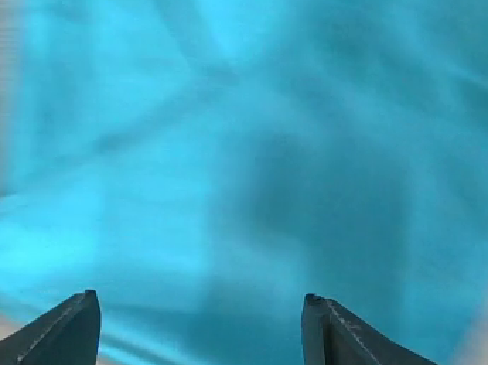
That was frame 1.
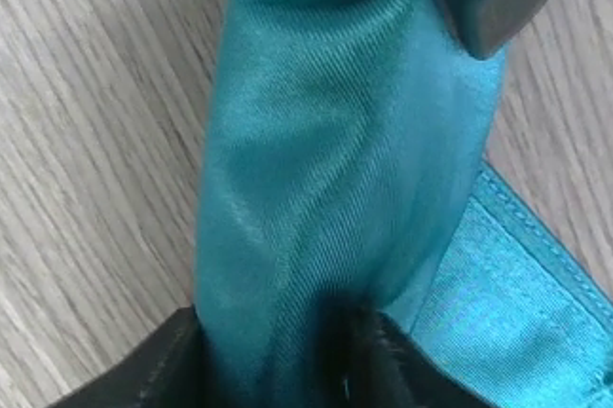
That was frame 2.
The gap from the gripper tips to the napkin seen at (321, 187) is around 42 millimeters.
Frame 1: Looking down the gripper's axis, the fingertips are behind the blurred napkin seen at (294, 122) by 84 millimeters.
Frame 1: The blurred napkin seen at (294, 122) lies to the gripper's right.
